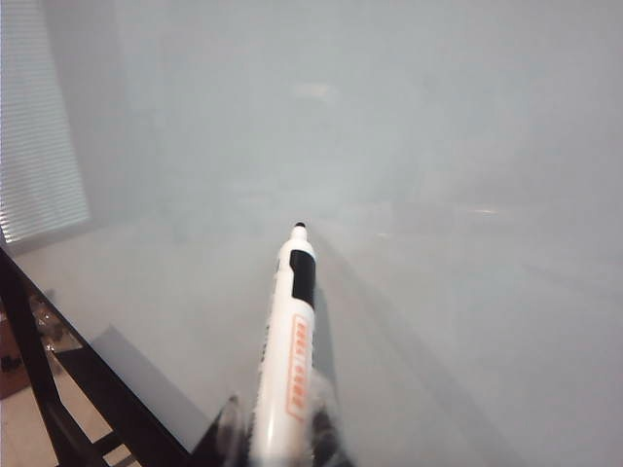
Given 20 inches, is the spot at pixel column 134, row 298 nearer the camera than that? Yep
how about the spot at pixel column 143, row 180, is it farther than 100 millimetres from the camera Yep
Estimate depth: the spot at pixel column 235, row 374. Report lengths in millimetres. ~298 millimetres
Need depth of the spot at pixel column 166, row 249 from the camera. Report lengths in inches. ~12.2 inches
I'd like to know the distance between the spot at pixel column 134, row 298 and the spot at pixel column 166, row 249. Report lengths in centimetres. ~10.3 centimetres
